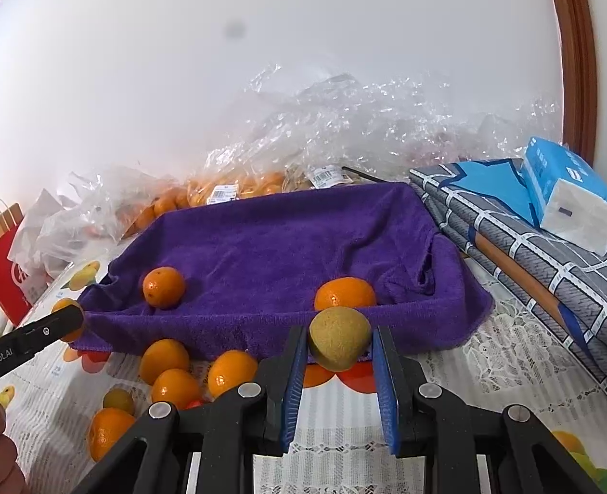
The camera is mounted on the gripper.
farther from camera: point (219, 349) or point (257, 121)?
point (257, 121)

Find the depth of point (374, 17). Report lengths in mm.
368

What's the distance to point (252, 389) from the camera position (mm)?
78

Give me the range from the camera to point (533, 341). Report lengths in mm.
150

